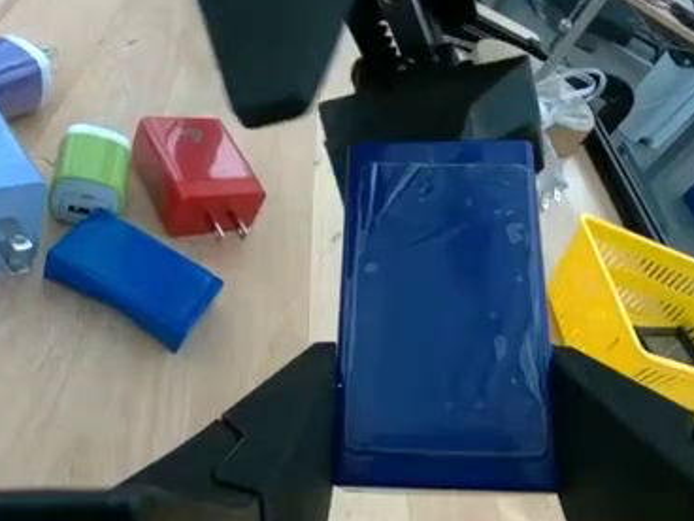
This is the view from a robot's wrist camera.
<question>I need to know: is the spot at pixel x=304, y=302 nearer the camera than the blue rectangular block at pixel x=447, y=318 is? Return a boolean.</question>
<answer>false</answer>
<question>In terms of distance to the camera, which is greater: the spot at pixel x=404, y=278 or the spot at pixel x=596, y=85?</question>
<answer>the spot at pixel x=596, y=85</answer>
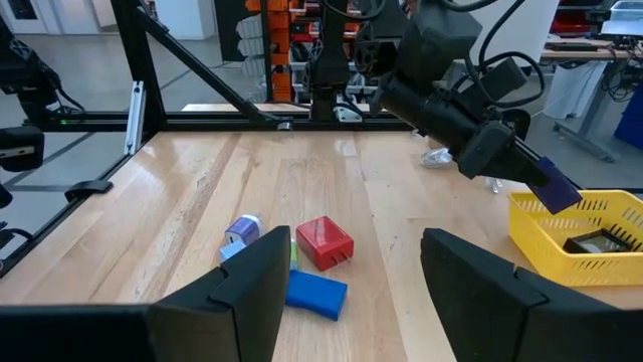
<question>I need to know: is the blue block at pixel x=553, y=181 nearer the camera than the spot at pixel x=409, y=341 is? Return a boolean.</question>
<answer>false</answer>
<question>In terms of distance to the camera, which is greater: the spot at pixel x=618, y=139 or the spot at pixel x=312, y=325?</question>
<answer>the spot at pixel x=618, y=139</answer>
